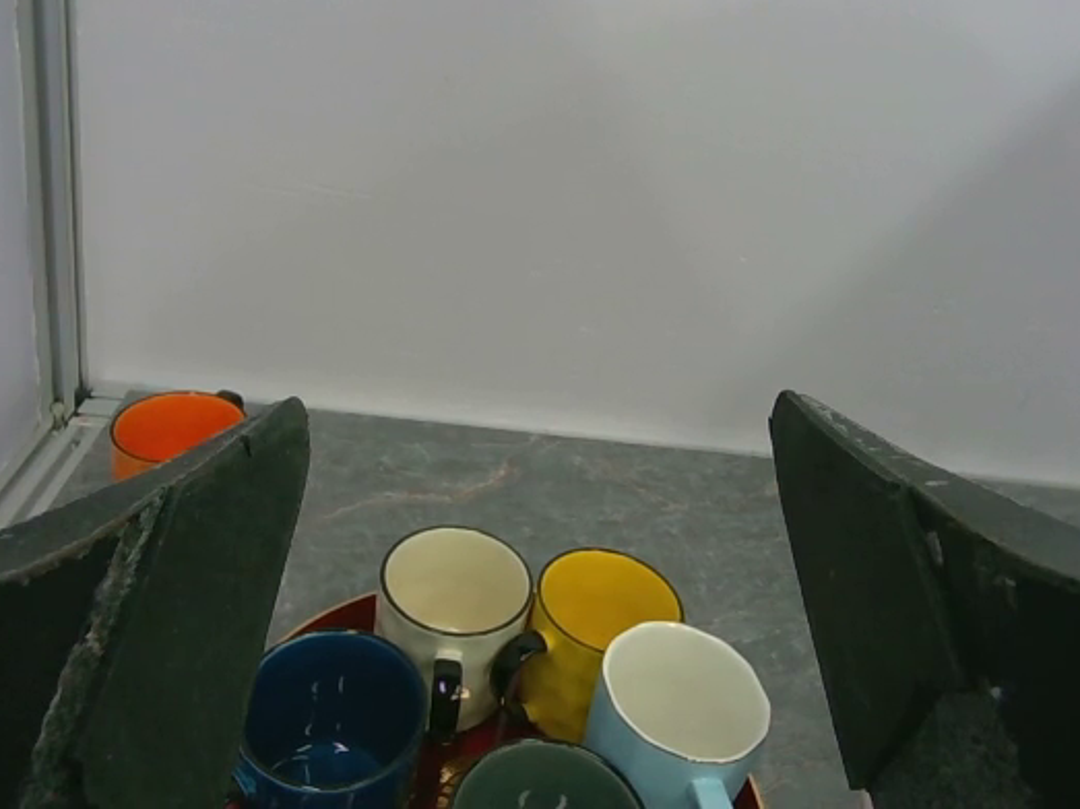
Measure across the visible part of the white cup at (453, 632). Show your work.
Physical size ≈ 7.1 cm
Opposite edges: (376, 613), (502, 645)
Size in pixels = √((502 - 376)² + (645 - 613)²) = 130 px
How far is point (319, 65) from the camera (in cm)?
66.6
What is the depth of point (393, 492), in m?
0.67
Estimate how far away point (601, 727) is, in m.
0.38
